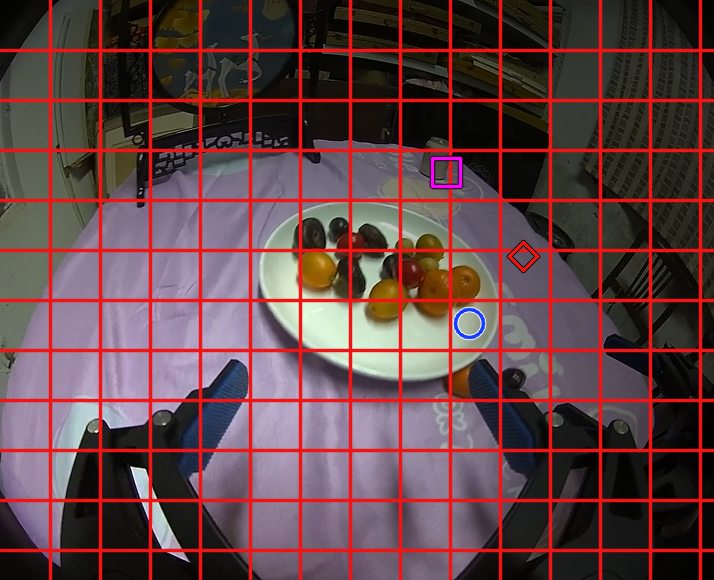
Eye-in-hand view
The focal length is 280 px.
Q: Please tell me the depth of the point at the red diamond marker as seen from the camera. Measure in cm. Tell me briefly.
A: Somewhere near 40.3 cm.
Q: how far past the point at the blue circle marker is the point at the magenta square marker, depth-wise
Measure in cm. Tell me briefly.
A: 31.7 cm, approximately.
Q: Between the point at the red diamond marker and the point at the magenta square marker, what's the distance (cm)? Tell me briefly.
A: Roughly 29.5 cm in a straight line.
